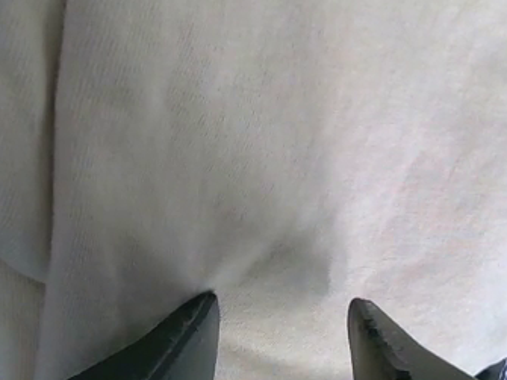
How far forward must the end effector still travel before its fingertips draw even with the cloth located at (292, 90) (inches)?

It's 0.7 in.

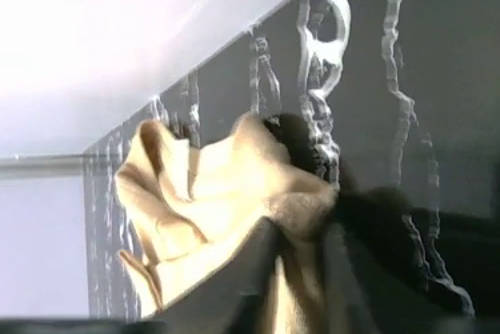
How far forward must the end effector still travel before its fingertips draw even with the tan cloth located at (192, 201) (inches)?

It's 2.8 in.

